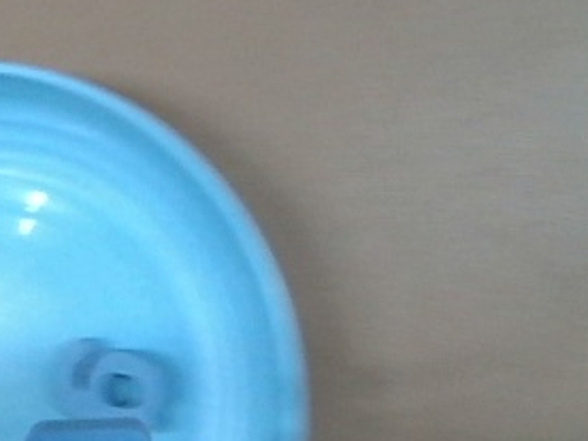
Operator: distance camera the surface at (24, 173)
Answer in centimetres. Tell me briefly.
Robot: About 25.4 cm.
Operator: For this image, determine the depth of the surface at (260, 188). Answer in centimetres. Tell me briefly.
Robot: Approximately 26.2 cm.
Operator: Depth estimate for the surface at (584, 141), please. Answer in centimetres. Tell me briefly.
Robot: 26.4 cm.
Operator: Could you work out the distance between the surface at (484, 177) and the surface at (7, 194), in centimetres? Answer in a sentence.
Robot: My estimate is 14.8 cm.
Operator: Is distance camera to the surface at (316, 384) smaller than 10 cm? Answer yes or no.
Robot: No
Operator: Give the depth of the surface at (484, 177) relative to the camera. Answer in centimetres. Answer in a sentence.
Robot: It's about 26.3 cm away.
